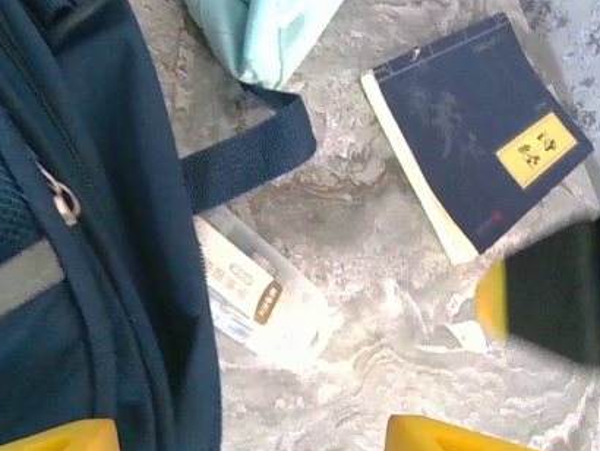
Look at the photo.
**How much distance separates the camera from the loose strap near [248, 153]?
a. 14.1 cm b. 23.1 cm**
b

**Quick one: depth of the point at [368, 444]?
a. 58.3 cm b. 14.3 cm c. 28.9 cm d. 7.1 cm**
c

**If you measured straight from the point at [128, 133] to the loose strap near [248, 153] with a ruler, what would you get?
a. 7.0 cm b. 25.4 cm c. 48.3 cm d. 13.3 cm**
a

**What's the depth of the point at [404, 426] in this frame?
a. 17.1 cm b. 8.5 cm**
b

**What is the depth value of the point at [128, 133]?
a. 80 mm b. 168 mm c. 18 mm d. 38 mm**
b

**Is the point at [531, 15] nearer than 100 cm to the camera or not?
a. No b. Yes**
b

